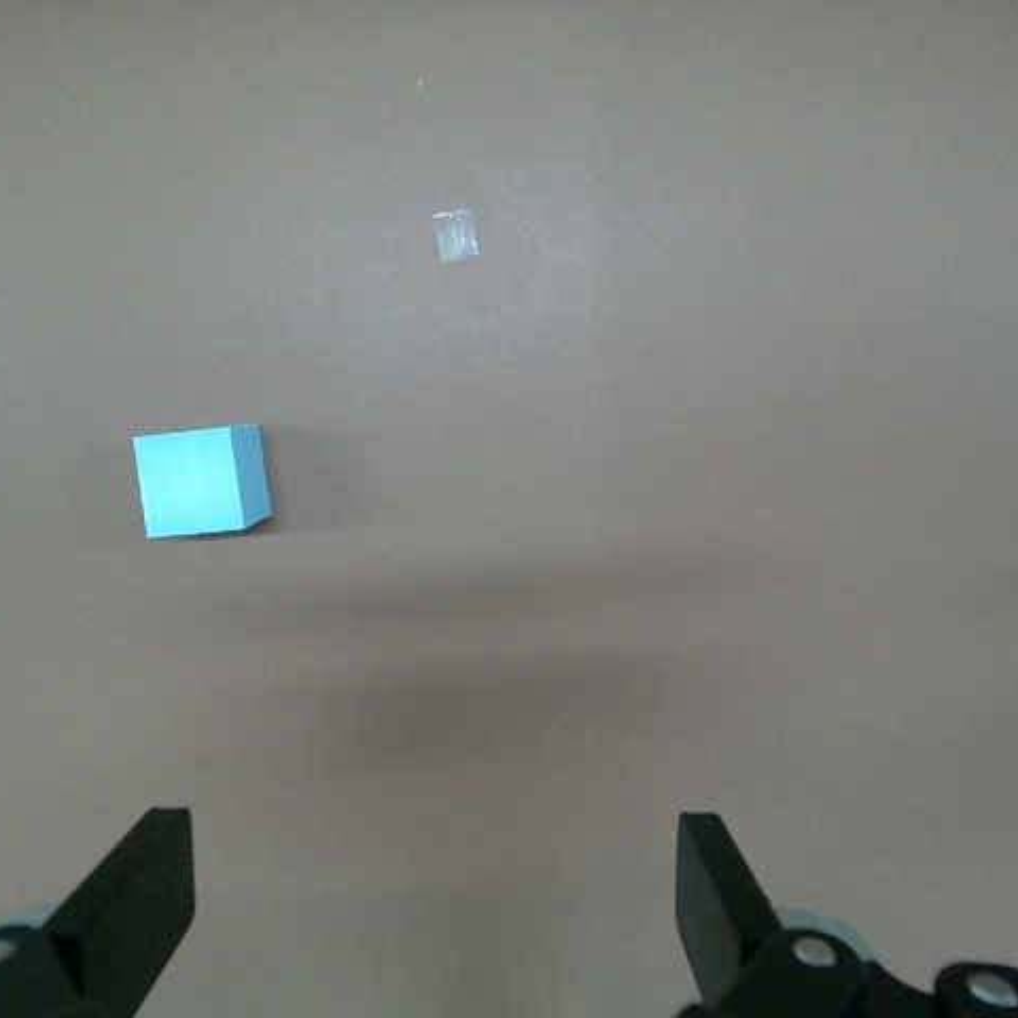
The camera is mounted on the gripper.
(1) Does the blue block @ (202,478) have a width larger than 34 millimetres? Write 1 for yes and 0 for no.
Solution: 1
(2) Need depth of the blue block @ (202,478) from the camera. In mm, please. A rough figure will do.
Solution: Estimated at 488 millimetres.
